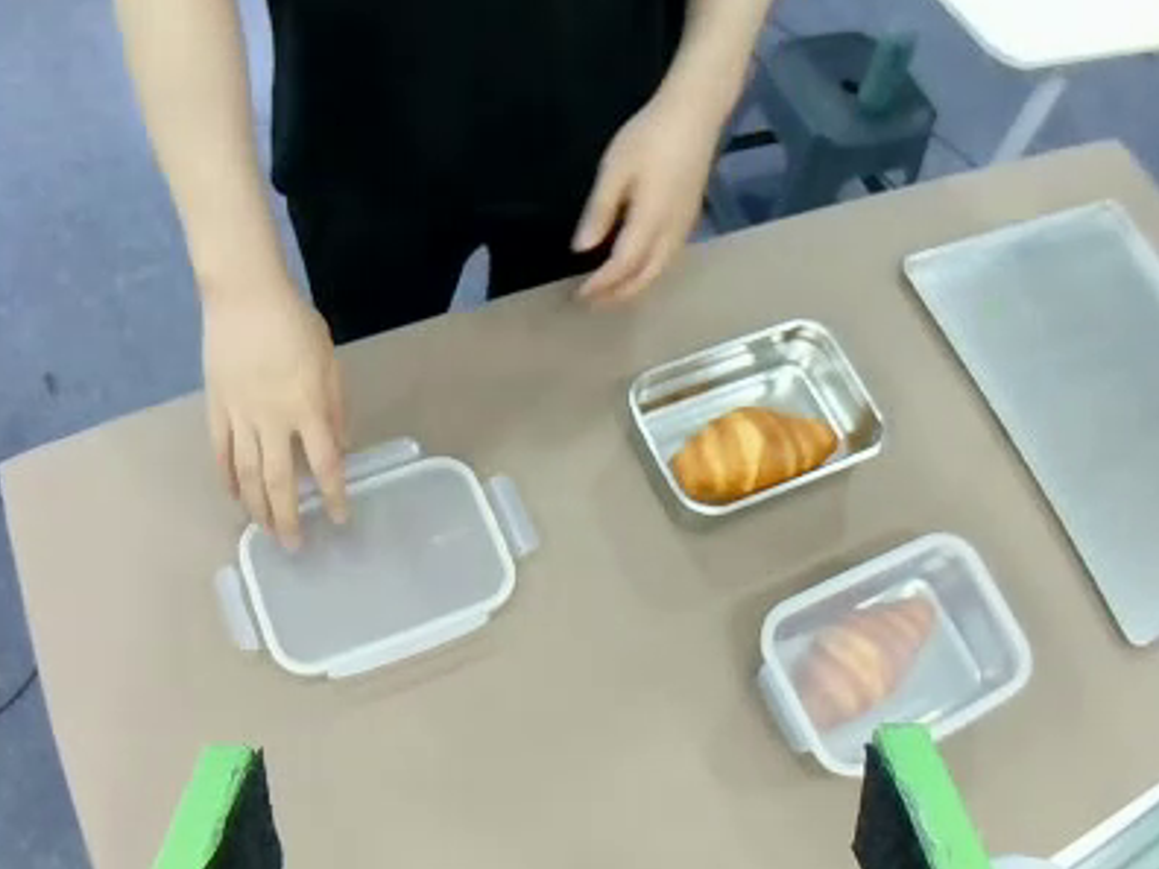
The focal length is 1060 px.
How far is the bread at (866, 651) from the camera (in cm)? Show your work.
True size ≈ 6.9 cm
Endpoints: (849, 616), (889, 697)
Size in pixels = √((889 − 849)² + (697 − 616)²) = 90 px
Depth = focal length × true size / size in pixels = 1060 × 6.9 / 90 = 81.3 cm
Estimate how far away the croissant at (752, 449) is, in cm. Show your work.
True size ≈ 6.2 cm
Endpoints: (738, 412), (768, 488)
Size in pixels = √((768 − 738)² + (488 − 412)²) = 82 px
Depth = focal length × true size / size in pixels = 1060 × 6.2 / 82 = 80.1 cm
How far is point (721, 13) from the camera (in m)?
0.750
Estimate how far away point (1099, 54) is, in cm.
115.6
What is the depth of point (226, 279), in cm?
63.6
